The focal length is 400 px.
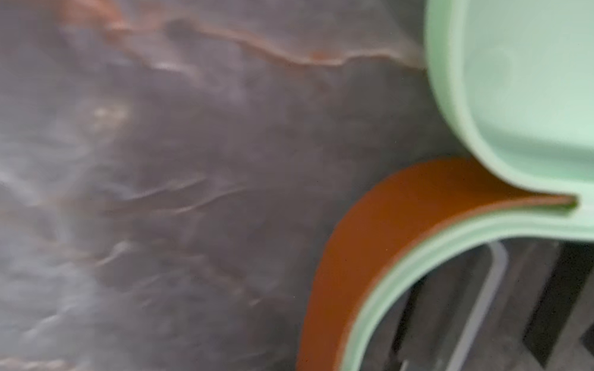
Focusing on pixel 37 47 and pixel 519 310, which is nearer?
pixel 37 47

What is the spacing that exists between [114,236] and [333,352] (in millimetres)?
46

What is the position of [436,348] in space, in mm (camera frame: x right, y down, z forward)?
(30, 32, 83)

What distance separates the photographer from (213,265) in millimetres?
83

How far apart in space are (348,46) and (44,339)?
0.08 m

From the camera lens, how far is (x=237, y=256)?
0.272 feet

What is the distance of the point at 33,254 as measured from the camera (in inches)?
3.01

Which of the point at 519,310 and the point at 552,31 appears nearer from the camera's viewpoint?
the point at 552,31

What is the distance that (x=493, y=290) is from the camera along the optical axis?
7.7cm

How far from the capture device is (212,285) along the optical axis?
0.280 feet

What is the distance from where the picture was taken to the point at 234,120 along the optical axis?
0.232 feet

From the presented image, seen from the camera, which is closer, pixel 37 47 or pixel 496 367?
pixel 37 47

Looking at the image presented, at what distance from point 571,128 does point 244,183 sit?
5.8 centimetres

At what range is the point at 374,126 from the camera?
0.07 metres

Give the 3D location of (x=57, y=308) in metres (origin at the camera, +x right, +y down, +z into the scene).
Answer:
(-0.048, 0.024, 0.082)

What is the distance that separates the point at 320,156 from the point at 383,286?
2.6 centimetres

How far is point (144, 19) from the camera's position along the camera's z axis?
0.06m

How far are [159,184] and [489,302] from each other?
0.07 m

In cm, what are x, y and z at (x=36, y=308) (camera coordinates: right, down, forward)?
(-5.2, 2.3, 8.2)

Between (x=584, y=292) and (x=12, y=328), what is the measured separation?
0.376 feet

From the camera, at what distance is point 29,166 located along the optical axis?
0.07 m
